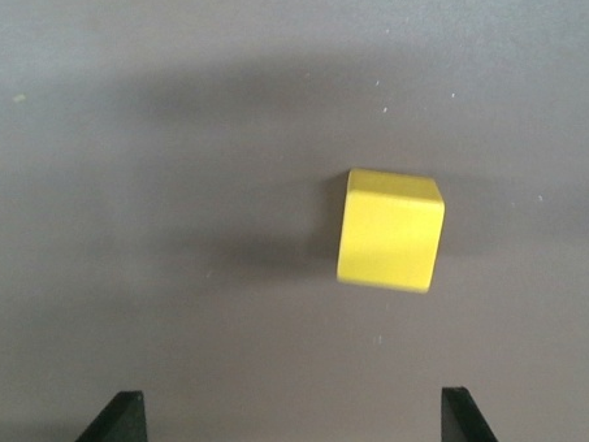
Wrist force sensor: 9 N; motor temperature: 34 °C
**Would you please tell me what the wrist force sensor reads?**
It reads 9 N.

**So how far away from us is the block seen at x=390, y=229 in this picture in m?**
0.26 m

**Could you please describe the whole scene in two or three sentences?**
A single yellow block rests on a plain grey surface, with soft shadows on either side of it. A few tiny pale specks are scattered over the surface. Two dark gripper fingertips show at the bottom edge of the photo.

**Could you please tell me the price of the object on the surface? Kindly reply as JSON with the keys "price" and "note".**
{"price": null, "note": "The price can't be told from the photo."}

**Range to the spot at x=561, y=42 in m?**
0.26 m

